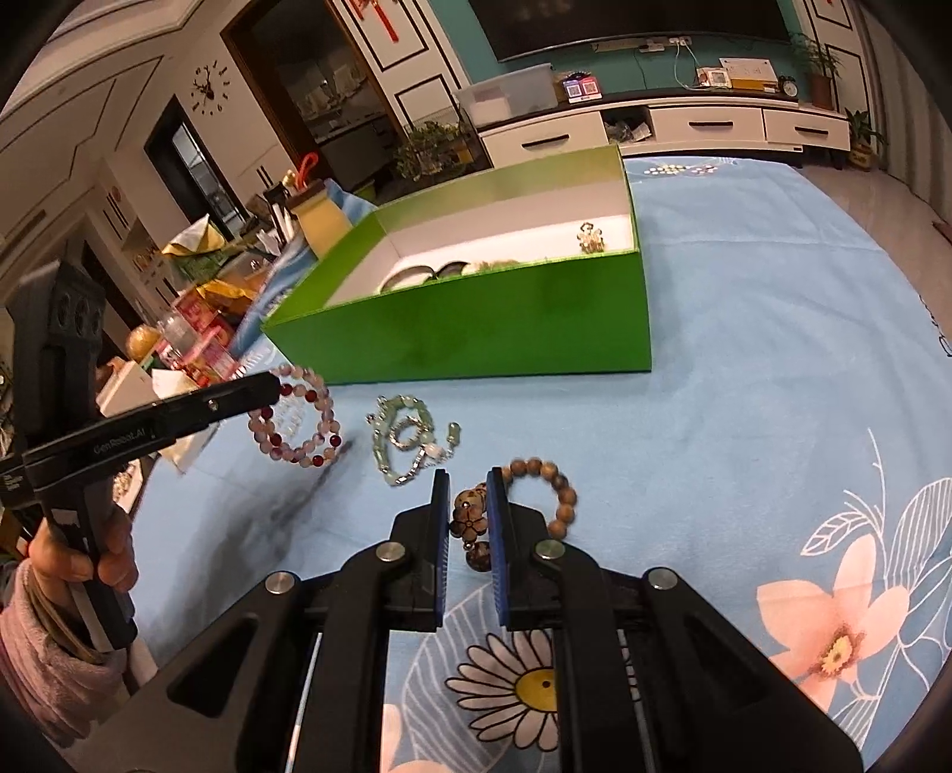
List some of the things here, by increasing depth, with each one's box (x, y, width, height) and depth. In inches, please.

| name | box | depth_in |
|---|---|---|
| green box | [264, 146, 388, 238] | 6.4 |
| clear plastic storage bin | [457, 64, 101, 64] | 52.3 |
| green potted plant | [396, 121, 75, 60] | 66.7 |

